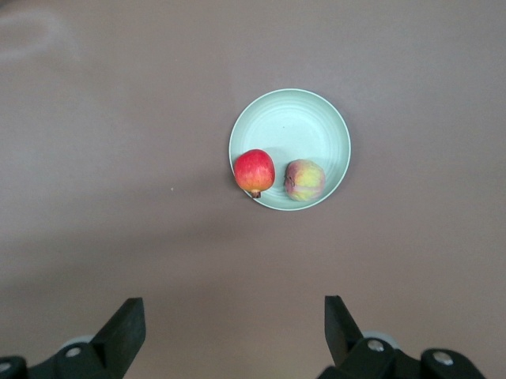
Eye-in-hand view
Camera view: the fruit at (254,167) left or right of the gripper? Right, judging by the image.
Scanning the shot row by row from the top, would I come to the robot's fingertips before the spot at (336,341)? Yes.
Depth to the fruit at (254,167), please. Approximately 0.525 m.
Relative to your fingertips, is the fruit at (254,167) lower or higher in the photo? In the photo, the fruit at (254,167) appears higher than the fingertips.
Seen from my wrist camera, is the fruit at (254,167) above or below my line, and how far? You need 0.057 m up.
